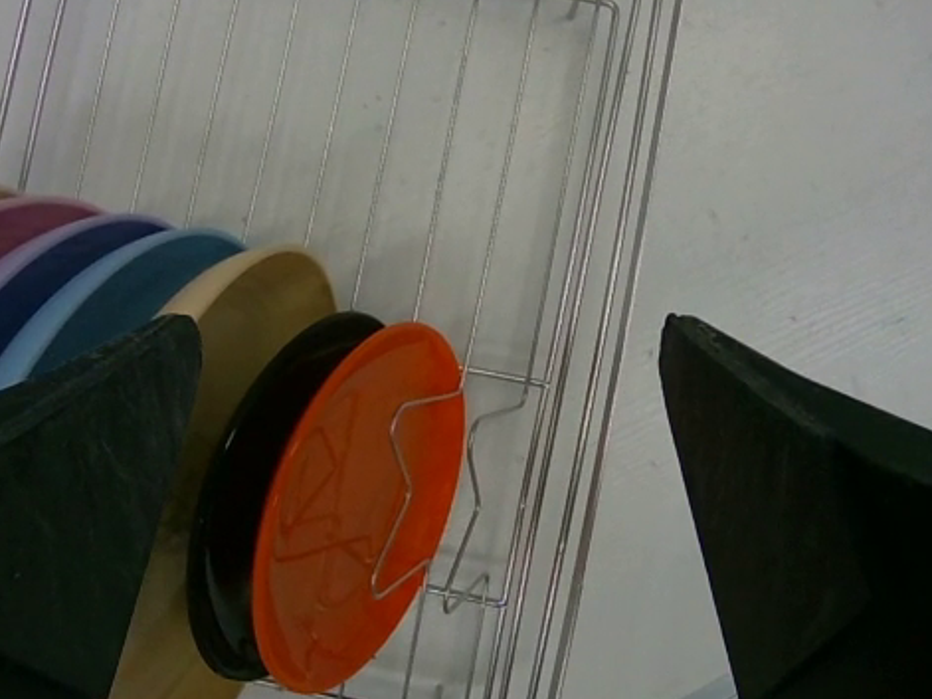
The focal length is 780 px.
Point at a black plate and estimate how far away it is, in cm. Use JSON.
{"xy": [264, 422], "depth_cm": 26.1}
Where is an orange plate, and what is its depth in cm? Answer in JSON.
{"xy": [339, 492], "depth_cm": 28.6}
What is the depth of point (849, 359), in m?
0.394
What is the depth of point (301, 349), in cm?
28.4
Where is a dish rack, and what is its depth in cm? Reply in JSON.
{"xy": [382, 48], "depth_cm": 40.2}
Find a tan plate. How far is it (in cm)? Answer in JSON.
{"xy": [260, 296], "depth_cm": 26.4}
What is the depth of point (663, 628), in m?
0.388
